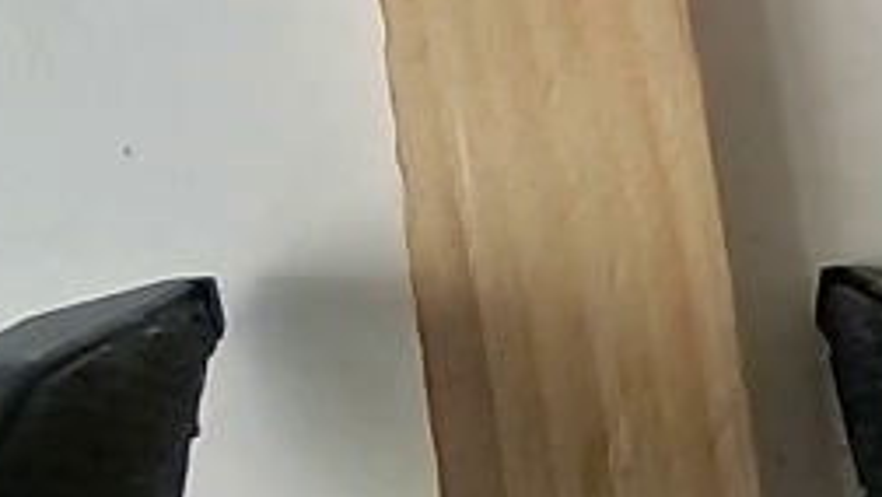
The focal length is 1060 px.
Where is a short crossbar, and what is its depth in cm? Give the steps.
Position in the image: (540, 26)
Endpoints: (408, 210), (713, 168)
Size in the image = sqrt((713 - 408)**2 + (210 - 168)**2) = 308 px
True size ~ 2.7 cm
Distance from the camera = focal length * true size / size in the image = 1060 * 2.7 / 308 = 9.3 cm
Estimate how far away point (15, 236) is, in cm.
10.9
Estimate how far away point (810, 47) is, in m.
0.107
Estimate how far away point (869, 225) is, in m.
0.107
